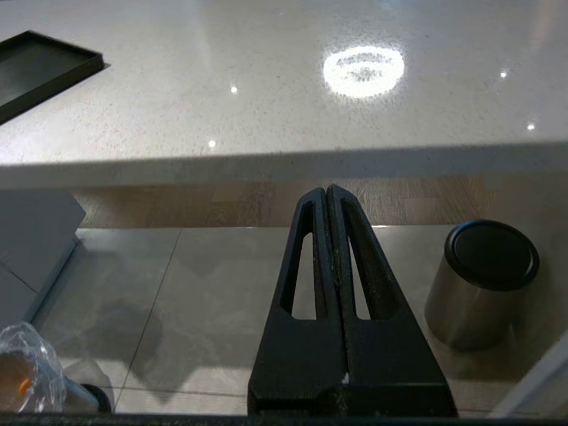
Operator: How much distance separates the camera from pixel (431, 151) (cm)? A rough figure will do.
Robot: 35 cm
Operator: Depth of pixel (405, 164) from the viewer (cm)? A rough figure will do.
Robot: 36 cm
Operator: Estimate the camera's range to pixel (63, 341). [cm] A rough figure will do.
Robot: 121 cm
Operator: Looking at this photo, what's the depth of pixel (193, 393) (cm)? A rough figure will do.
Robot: 104 cm
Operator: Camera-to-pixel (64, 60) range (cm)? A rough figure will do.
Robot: 61 cm
